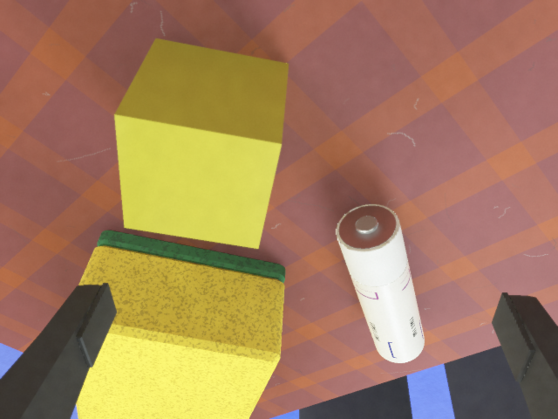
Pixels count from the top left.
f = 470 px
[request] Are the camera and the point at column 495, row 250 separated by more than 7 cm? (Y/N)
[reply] Y
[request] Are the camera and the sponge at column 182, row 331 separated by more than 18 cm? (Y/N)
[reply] N
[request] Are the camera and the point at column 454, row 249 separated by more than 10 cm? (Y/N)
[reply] Y
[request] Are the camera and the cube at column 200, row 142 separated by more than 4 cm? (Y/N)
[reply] Y
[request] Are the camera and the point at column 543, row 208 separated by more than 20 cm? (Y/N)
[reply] N
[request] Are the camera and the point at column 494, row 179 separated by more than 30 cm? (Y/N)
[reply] N
